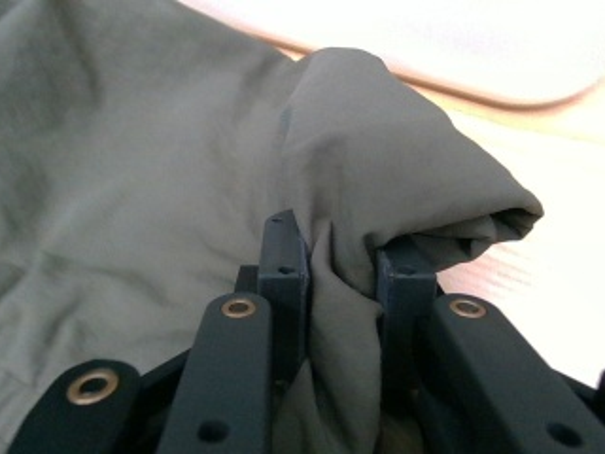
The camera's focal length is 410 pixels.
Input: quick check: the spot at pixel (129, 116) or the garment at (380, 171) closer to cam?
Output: the garment at (380, 171)
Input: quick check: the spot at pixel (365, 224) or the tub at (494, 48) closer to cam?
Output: the spot at pixel (365, 224)
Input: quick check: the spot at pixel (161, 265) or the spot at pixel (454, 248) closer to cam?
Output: the spot at pixel (454, 248)
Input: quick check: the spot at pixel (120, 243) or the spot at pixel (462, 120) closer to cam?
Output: the spot at pixel (120, 243)
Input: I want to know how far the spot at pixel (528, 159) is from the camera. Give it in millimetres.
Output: about 156 mm
